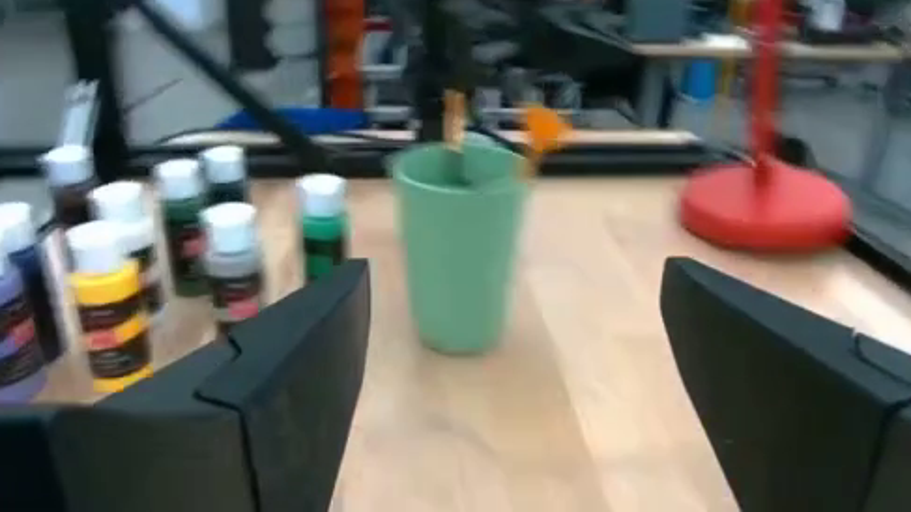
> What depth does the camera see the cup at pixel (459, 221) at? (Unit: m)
approx. 0.347 m
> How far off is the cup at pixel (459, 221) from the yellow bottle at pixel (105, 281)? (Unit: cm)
approx. 19.8 cm
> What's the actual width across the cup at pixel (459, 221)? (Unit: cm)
approx. 7.1 cm
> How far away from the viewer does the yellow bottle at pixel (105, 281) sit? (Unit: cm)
approx. 33.3 cm
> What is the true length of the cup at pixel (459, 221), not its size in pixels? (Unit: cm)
approx. 12.7 cm
